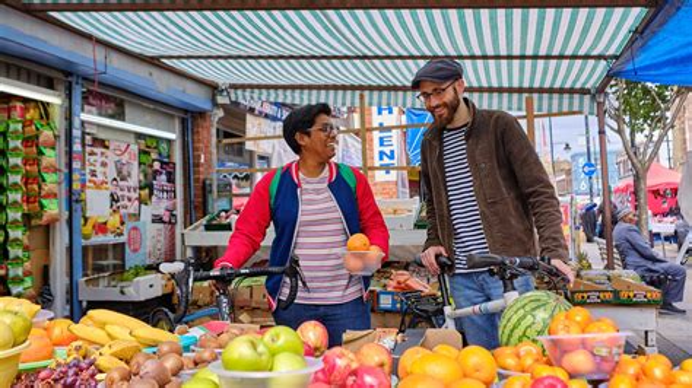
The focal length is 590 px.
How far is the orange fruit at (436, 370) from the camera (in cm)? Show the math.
Opposite edges: (413, 362), (463, 375)
Real span ≈ 15.5 cm
Span in the image = √((463 − 413)² + (375 − 362)²) = 52 px
Depth = focal length × real span / span in the image = 590 × 15.5 / 52 = 175.9 cm
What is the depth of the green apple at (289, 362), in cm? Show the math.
Opposite edges: (272, 362), (306, 362)
Real span ≈ 8.9 cm
Span in the image = 306 − 272 = 34 px
Depth = focal length × real span / span in the image = 590 × 8.9 / 34 = 154.4 cm
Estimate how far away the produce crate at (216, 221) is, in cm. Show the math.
Opposite edges: (205, 221), (233, 221)
Real span ≈ 37.5 cm
Span in the image = 233 − 205 = 28 px
Depth = focal length × real span / span in the image = 590 × 37.5 / 28 = 790.2 cm
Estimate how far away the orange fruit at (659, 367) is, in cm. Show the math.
Opposite edges: (658, 354), (658, 382)
Real span ≈ 8.2 cm
Span in the image = 382 − 354 = 28 px
Depth = focal length × real span / span in the image = 590 × 8.2 / 28 = 172.8 cm
